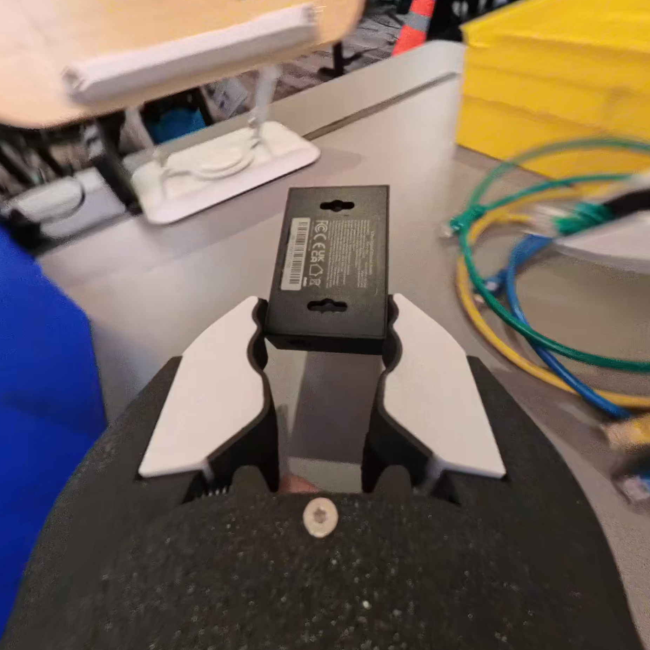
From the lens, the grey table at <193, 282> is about 0.259 metres away.
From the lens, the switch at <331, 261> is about 0.130 metres away.
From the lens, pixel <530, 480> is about 0.058 metres away.
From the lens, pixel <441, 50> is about 0.543 metres away.
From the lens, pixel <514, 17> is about 0.282 metres away.
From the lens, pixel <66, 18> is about 0.196 metres away.
